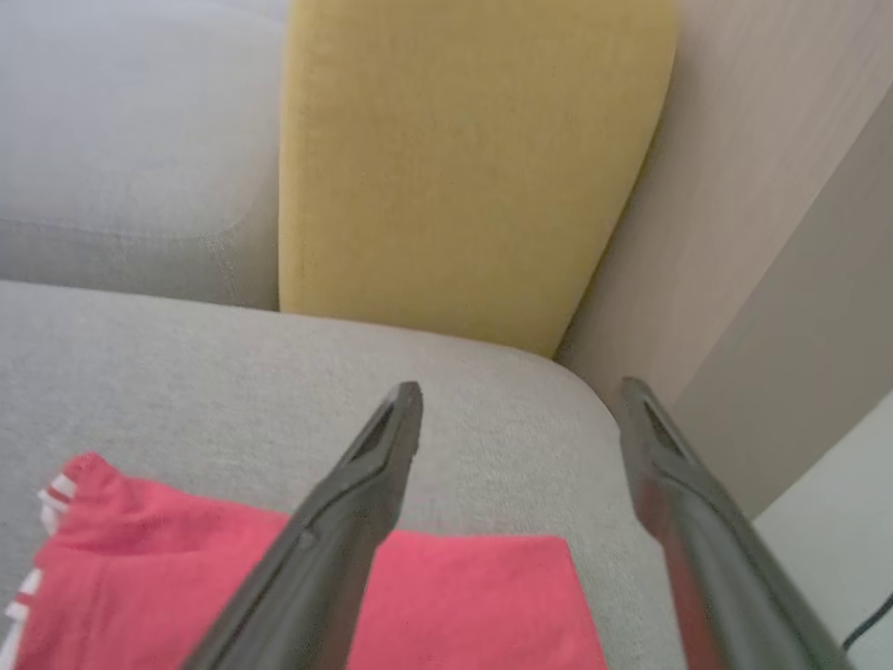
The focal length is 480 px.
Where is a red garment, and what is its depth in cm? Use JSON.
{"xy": [474, 600], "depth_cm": 19.6}
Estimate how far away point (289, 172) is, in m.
0.391
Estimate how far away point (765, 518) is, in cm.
58.0
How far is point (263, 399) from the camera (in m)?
0.277
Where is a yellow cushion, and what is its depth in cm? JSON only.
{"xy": [478, 72], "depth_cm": 33.9}
